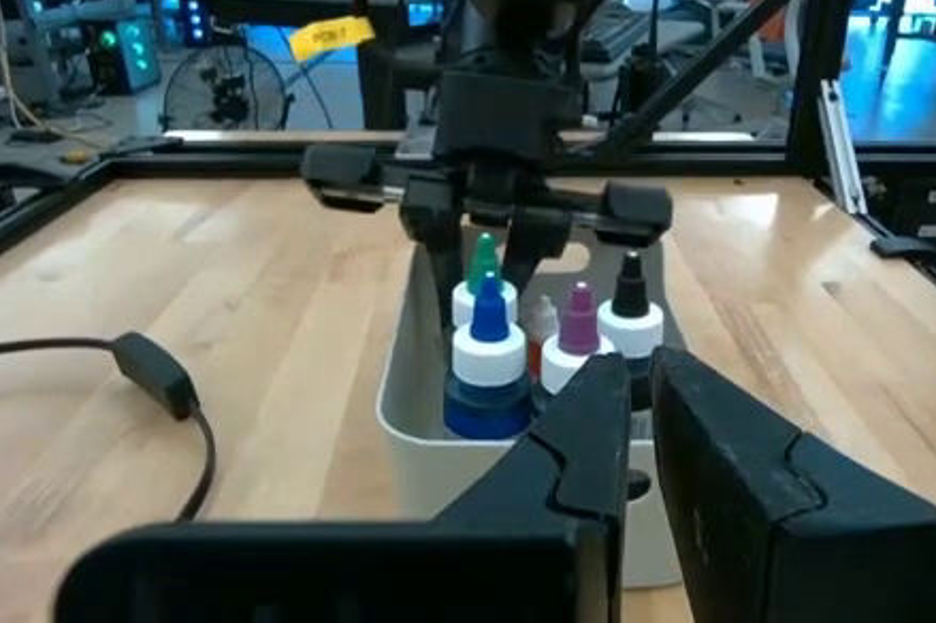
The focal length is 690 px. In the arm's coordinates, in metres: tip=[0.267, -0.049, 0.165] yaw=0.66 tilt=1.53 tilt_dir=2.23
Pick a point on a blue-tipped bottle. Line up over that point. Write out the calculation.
Blue-tipped bottle: at (489, 378)
Spot straight below the gripper: below the picture
Offset right in the picture ≈ -0.036 m
Offset up in the picture ≈ 0.122 m
Picture right, in the arm's axes = (cos(yaw), sin(yaw)) = (cos(0.66), sin(0.66)) = (0.790, 0.613)
Picture up, in the arm's axes = (-sin(yaw), cos(yaw)) = (-0.613, 0.790)
Move = offset right × picture right + offset up × picture up = -0.036 × (0.790, 0.613) + 0.122 × (-0.613, 0.790) = (-0.103, 0.074) m
Goal = tip + move = (0.267, -0.049) + (-0.103, 0.074) = (0.164, 0.025) m
Length of the move = √((-0.103)² + 0.074²) = 0.127 m
Lined up before the move (within 0.02 m)? 0.127 ≥ 0.02, so no
